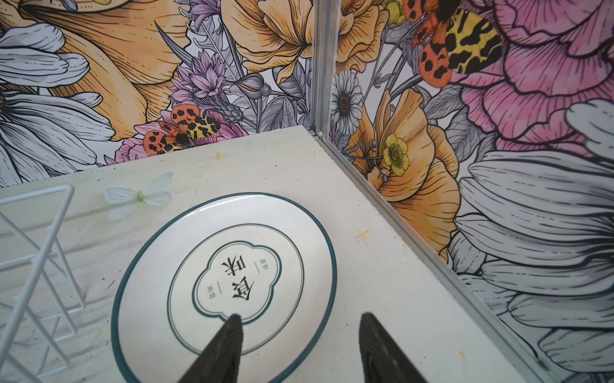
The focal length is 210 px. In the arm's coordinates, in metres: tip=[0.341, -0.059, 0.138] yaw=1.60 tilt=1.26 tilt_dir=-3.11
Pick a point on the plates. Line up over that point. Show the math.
Plates: at (225, 232)
Where the gripper would land: (300, 366)
Error right in the picture ≈ -0.088 m
Error up in the picture ≈ 0.129 m
Picture right, in the arm's axes = (cos(yaw), sin(yaw)) = (cos(1.60), sin(1.60)) = (-0.029, 1.000)
Picture up, in the arm's axes = (-sin(yaw), cos(yaw)) = (-1.000, -0.029)
Move = error right · picture right + error up · picture up = -0.088 · (-0.029, 1.000) + 0.129 · (-1.000, -0.029) = (-0.126, -0.092) m
Target = tip + move = (0.341, -0.059) + (-0.126, -0.092) = (0.215, -0.151) m
Distance to move = √((-0.126)² + (-0.092)²) = 0.156 m
Lined up to begin with (within 0.02 m)? 0.156 ≥ 0.02, so no
